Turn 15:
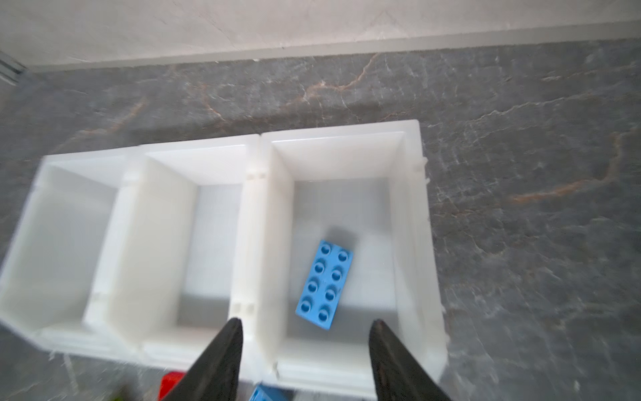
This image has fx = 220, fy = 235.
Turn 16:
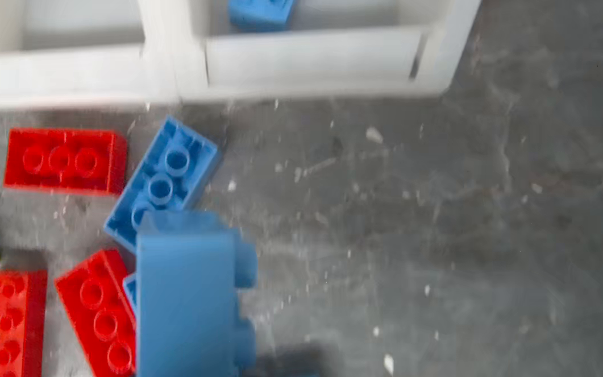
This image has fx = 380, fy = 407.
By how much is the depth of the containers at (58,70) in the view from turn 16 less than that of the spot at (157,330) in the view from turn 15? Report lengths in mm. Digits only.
46

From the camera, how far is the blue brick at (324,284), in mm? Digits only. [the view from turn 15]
196

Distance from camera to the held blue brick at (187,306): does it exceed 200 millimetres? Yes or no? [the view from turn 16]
no

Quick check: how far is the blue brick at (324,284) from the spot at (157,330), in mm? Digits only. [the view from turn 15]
161

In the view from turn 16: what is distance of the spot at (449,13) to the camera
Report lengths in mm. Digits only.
165

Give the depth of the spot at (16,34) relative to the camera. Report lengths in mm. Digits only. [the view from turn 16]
193

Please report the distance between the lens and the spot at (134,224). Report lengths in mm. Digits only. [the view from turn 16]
179

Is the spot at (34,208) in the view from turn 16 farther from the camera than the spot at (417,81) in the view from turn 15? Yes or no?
no

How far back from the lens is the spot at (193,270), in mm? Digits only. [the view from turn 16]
70

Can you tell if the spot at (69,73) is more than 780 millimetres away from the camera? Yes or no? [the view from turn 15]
no

